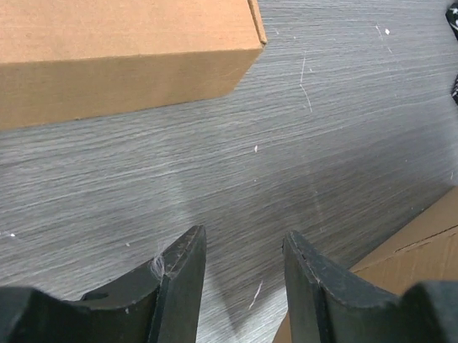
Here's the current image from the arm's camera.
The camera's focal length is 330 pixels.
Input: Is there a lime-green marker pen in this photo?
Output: No, there is no lime-green marker pen in view.
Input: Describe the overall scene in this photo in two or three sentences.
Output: Two dark gripper fingers reach in from the bottom edge over a grey, wood-grained surface with a few pale marks. Parts of plain tan boxes show at the upper left and lower right. Something black with white markings is cut off at the upper right edge.
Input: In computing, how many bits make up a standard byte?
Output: Eight bits
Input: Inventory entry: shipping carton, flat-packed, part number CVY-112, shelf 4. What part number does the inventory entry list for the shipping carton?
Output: CVY-112
Input: How much space is there between your fingertips and the point at (103, 57)? I need it in m. Round it. Reply in plain English.
Output: The fingertips are 0.11 metres from the point at (103, 57).
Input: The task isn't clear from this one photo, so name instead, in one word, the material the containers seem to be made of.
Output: Cardboard
